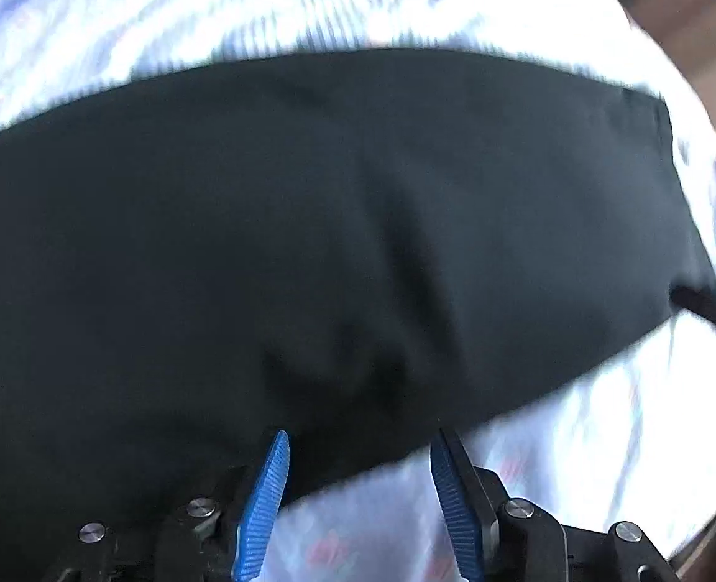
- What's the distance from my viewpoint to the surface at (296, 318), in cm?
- 15.4 cm
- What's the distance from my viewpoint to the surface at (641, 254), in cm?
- 20.9 cm
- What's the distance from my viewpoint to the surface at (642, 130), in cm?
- 23.4 cm
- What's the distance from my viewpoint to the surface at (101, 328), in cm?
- 13.4 cm
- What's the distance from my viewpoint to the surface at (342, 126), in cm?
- 17.4 cm
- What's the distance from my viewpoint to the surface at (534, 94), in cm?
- 20.9 cm
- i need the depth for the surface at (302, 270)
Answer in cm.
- 15.8 cm
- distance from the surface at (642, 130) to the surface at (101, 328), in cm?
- 38.9 cm
